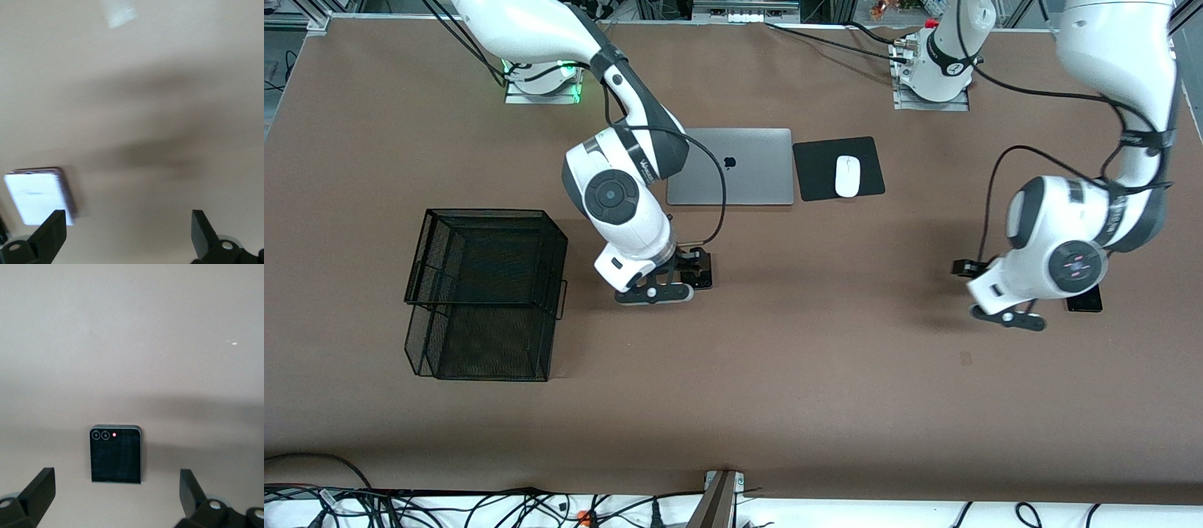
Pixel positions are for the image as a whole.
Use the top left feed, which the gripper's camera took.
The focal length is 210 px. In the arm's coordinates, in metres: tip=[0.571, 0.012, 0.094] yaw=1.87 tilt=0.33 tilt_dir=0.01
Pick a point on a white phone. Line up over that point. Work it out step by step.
White phone: pixel (38, 197)
Going straight down, the gripper lands at: (141, 153)
Error right in the picture ≈ -0.138 m
Error up in the picture ≈ -0.064 m
Picture right, in the arm's axes = (cos(yaw), sin(yaw)) = (cos(1.87), sin(1.87)) = (-0.295, 0.956)
Picture up, in the arm's axes = (-sin(yaw), cos(yaw)) = (-0.956, -0.295)
Move = error right · picture right + error up · picture up = -0.138 · (-0.295, 0.956) + (-0.064) · (-0.956, -0.295) = (0.102, -0.113) m
New position = tip + move = (0.571, 0.012) + (0.102, -0.113) = (0.673, -0.101) m
Distance to move = √(0.102² + (-0.113)²) = 0.152 m
Already lined up (within 0.02 m)? 0.152 ≥ 0.02, so no
